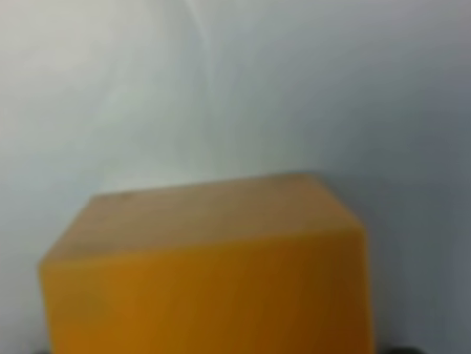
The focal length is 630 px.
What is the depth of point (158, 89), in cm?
11.1
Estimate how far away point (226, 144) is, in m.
0.113
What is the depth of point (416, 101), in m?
0.112
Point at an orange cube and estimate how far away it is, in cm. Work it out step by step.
Position in the image: (209, 318)
Edge pixels: (53, 346), (370, 323)
Size in pixels = sqrt((370 - 53)^2 + (346 - 323)^2) = 318 px
Physical size ≈ 4.4 cm
Distance = focal length * physical size / size in pixels = 630 * 4.4 / 318 = 8.7 cm
